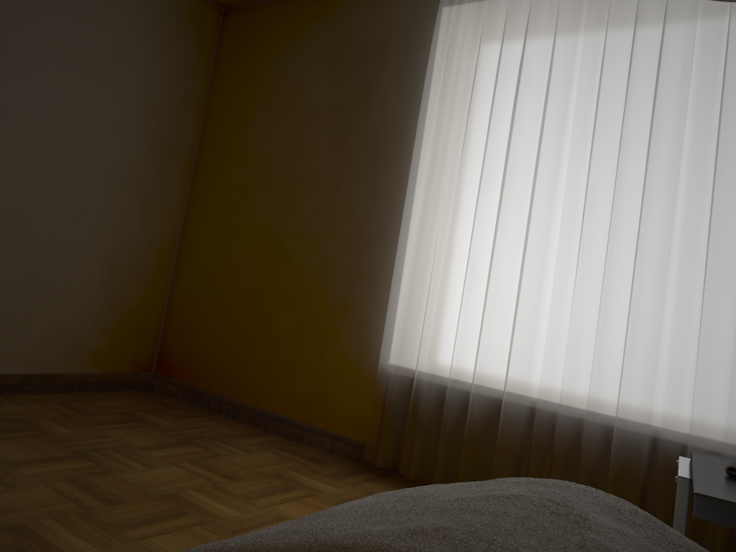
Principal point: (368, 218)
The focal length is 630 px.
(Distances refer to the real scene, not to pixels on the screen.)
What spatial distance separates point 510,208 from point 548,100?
47cm

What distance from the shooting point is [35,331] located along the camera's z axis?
3.31 m

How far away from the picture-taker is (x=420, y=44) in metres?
3.20

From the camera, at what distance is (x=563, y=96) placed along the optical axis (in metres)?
2.60

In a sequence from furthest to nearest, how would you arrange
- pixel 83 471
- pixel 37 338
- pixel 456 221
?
pixel 37 338
pixel 456 221
pixel 83 471

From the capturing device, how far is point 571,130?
8.54 ft

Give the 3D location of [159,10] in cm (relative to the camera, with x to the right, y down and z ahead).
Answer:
(-125, -125, 380)

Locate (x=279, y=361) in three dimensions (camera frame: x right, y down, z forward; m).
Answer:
(-0.46, 0.75, 3.34)

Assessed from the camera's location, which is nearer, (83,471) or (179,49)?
(83,471)

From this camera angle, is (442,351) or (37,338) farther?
(37,338)

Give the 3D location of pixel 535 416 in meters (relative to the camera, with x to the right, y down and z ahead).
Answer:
(0.65, 0.77, 2.47)

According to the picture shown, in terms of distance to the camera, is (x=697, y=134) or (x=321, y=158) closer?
(x=697, y=134)

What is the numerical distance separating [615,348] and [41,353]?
9.27 ft

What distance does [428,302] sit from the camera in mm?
2797

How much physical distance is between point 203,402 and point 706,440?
8.41 ft

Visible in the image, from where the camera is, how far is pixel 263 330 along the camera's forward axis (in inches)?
136

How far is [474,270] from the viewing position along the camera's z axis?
2696mm

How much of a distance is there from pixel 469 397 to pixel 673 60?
5.07 feet

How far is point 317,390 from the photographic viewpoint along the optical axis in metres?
3.17

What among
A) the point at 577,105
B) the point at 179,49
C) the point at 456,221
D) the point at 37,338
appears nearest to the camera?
the point at 577,105

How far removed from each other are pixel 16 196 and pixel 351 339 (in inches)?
72.1

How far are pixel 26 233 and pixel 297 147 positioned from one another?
146 cm

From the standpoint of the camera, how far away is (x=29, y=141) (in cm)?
323
